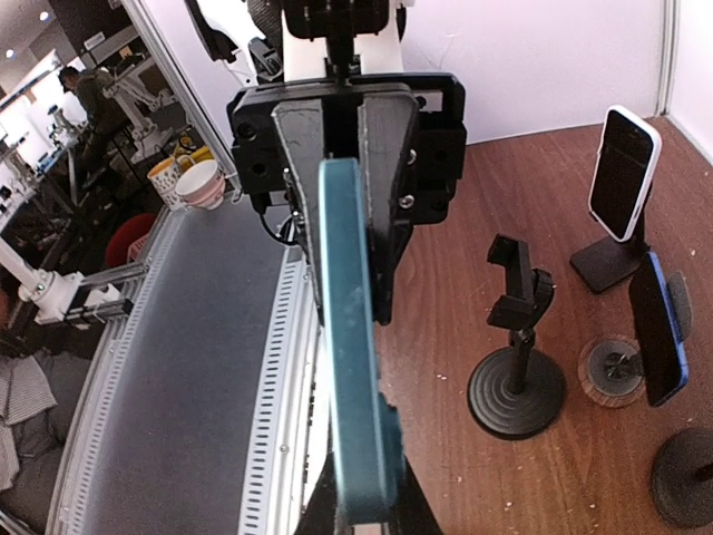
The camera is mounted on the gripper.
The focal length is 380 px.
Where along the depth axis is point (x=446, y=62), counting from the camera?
It's roughly 62.7 centimeters from the lens.
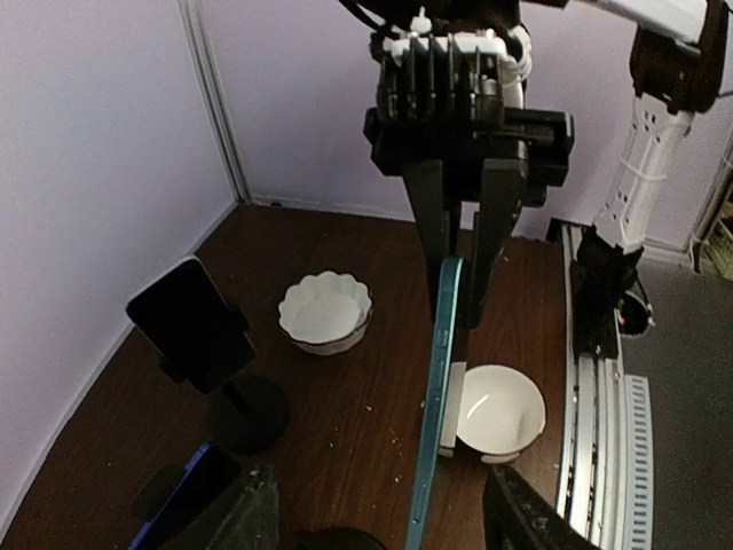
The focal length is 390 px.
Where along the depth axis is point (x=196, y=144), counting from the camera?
It's roughly 72.2 centimeters from the lens.
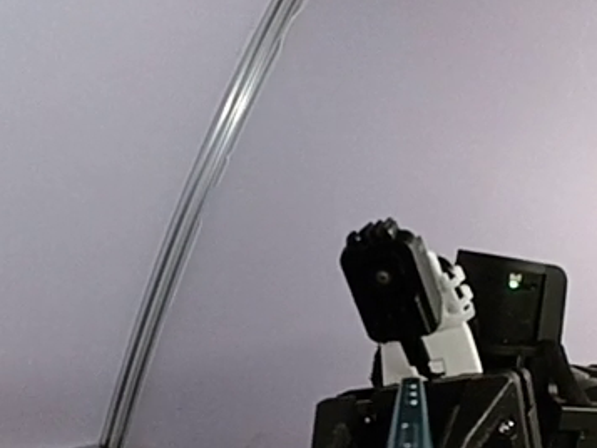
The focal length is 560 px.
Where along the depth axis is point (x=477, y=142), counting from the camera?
It's roughly 72.8 centimeters from the lens.
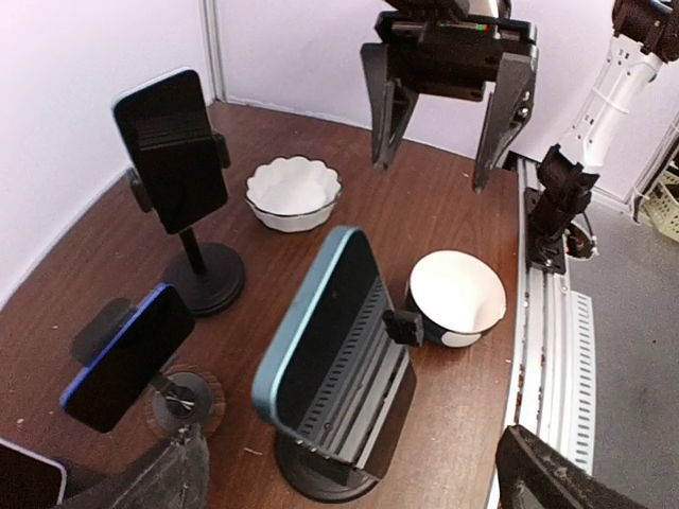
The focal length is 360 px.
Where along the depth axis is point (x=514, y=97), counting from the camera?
It's roughly 16.2 centimeters from the lens.
